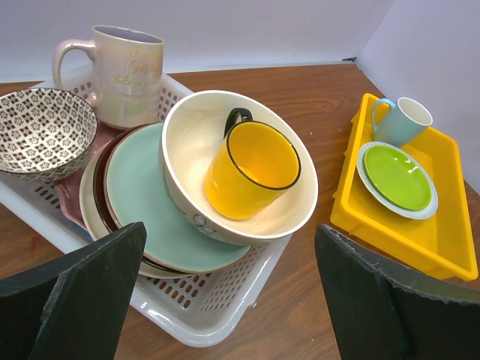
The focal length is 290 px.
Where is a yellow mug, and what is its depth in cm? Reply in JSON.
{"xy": [253, 168], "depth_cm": 37.3}
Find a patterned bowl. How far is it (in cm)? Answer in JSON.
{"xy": [49, 125], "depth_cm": 35.0}
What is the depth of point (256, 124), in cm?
32.8
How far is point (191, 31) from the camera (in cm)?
59.1
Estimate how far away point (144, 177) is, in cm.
33.4
